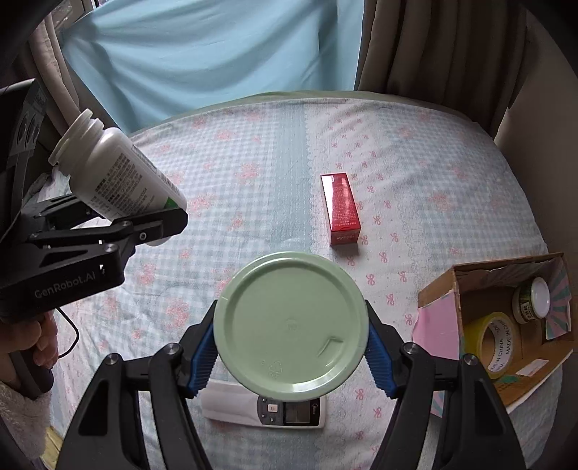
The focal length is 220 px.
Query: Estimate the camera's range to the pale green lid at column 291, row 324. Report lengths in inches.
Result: 3.6
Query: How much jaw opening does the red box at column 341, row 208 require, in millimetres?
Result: 42
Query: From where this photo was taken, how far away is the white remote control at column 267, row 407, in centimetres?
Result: 21.3
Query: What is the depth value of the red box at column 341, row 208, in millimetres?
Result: 295
